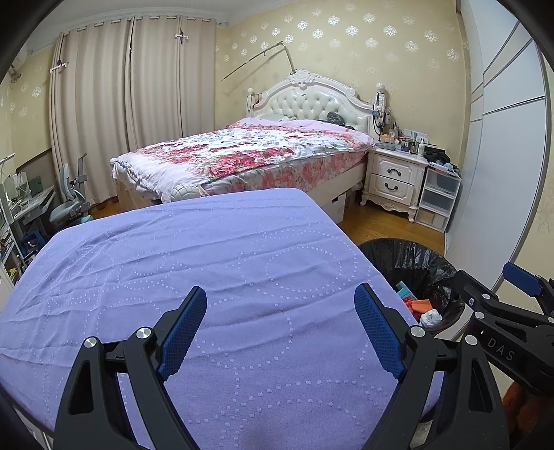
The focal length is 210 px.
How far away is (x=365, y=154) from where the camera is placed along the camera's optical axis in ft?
5.422

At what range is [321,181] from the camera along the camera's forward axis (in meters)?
1.203

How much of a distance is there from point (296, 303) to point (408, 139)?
2.102 meters

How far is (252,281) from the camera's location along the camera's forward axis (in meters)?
0.262

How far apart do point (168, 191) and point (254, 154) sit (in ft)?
1.368

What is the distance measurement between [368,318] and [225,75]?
369.6cm

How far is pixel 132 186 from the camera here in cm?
88.6

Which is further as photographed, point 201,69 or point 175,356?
point 201,69

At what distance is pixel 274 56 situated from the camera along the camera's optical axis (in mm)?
2123

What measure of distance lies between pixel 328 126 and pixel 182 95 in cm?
216.9

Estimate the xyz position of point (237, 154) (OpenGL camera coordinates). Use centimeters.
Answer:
(-18.5, 33.5, -85.9)

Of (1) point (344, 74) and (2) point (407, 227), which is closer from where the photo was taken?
(2) point (407, 227)

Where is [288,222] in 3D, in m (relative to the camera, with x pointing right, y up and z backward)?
(0.015, 0.018, -0.385)

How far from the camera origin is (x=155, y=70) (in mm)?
1814

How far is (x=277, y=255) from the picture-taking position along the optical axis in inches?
12.14

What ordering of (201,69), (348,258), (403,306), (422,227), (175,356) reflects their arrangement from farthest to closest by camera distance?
(201,69) > (422,227) > (348,258) > (403,306) > (175,356)

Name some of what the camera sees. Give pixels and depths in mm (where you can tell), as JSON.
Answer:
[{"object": "bare purple cloth", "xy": [208, 260], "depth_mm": 299}, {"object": "desk chair", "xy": [69, 204]}, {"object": "bin", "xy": [416, 270], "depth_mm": 421}]

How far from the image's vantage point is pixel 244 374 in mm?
161
